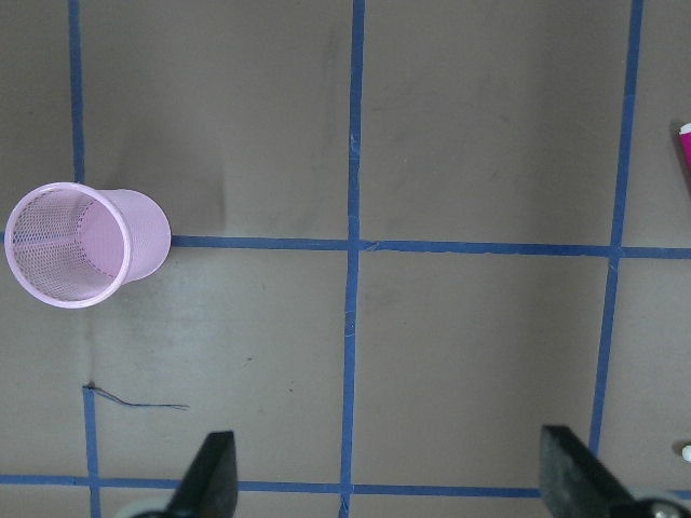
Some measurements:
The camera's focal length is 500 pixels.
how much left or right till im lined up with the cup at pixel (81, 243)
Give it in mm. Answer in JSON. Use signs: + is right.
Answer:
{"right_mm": -251}
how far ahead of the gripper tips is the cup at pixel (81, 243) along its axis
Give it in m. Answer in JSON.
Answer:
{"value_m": 0.294}
